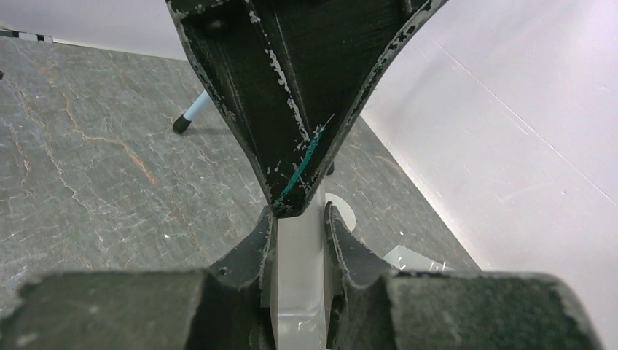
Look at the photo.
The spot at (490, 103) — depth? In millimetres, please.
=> 617 mm.
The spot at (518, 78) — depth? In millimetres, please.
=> 578 mm.
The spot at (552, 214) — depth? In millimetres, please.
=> 551 mm.
